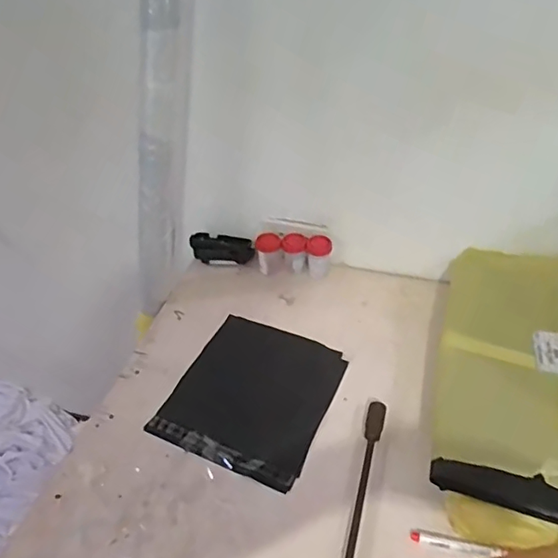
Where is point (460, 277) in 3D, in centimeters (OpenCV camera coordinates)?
(28.5, -0.3, 80.7)

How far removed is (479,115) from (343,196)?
25.0 centimetres

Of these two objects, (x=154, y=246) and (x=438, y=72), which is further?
(x=154, y=246)

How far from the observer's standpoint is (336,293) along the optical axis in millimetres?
890

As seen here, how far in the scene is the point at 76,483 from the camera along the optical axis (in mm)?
627

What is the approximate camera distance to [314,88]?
76.8 centimetres

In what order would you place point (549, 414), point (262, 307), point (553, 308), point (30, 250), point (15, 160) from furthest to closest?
1. point (30, 250)
2. point (15, 160)
3. point (262, 307)
4. point (553, 308)
5. point (549, 414)

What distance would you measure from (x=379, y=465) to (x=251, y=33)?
61.7cm

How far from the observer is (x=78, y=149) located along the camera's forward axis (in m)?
1.268

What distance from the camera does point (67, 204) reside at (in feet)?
4.565

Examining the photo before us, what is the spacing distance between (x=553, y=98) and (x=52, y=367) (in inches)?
71.38

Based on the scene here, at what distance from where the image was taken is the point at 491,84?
68.8 cm

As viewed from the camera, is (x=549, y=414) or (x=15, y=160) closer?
(x=549, y=414)

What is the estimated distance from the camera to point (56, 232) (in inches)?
57.44

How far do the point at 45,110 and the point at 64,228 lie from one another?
1.483ft

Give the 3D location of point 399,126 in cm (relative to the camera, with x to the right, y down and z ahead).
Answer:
(17.9, -22.5, 76.0)

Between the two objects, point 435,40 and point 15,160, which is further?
point 15,160

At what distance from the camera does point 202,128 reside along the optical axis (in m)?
0.833

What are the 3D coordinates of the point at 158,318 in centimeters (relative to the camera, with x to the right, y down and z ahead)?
(-20.3, 6.7, 86.3)

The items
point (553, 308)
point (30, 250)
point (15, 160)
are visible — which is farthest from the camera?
point (30, 250)

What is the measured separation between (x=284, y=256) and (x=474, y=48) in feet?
1.413

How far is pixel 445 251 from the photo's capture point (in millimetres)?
862

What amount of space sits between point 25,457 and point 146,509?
1.045m
